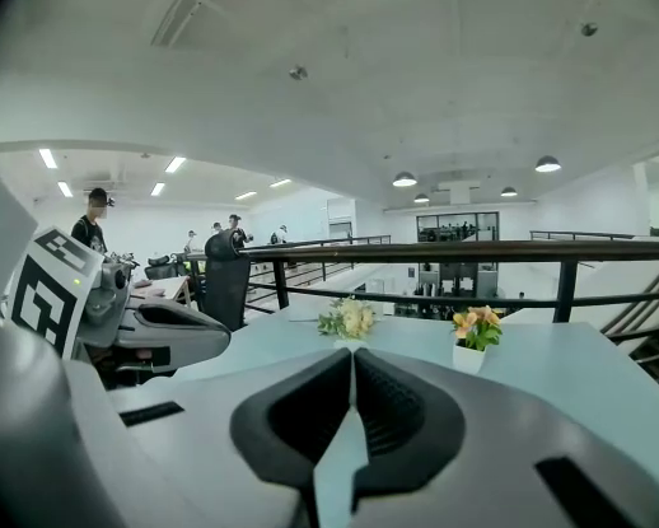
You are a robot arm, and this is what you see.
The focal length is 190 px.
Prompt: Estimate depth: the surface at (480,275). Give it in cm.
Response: 578.9

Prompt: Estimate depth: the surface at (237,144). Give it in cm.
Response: 241.7

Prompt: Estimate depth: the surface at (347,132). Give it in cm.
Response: 352.4

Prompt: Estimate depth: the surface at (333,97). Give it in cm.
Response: 253.7

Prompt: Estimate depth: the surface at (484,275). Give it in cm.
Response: 567.4

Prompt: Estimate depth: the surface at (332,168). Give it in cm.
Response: 414.7

